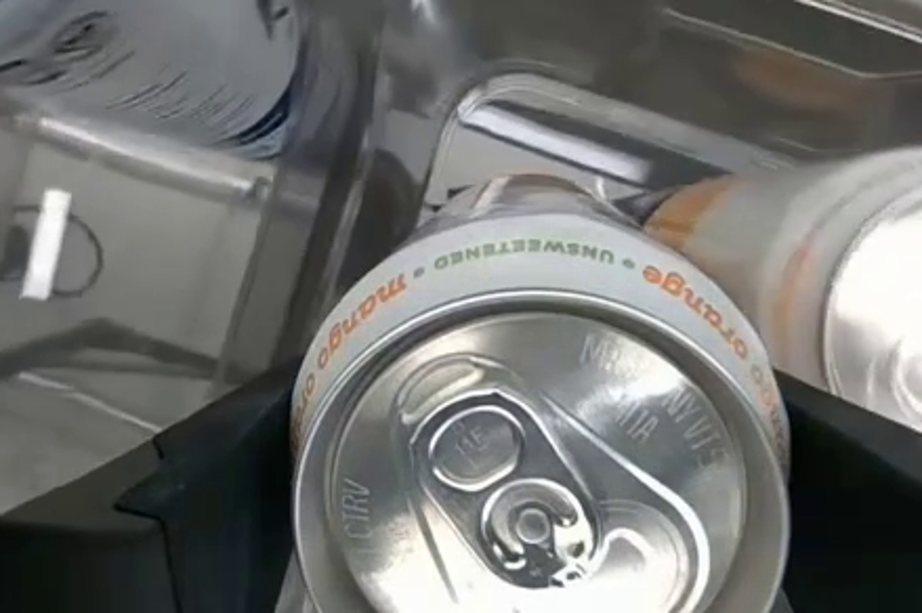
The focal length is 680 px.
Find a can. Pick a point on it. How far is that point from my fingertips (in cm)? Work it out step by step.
Where the fingertips would meet: pixel (526, 379), depth: about 10.9 cm
Can: pixel (545, 429), depth: about 8.3 cm
Forward = object depth - fingertip depth = 8.3 - 10.9 = -2.6 cm
Right of the fingertips: about 0.0 cm
Down from the fingertips: about 0.2 cm
Total distance = sqrt(forward^2 + right^2 + down^2) = sqrt((-2.6)^2 + 0.0^2 + 0.2^2) = 2.6 cm
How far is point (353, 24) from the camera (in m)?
0.239
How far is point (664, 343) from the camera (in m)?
0.080
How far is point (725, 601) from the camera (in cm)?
8.5
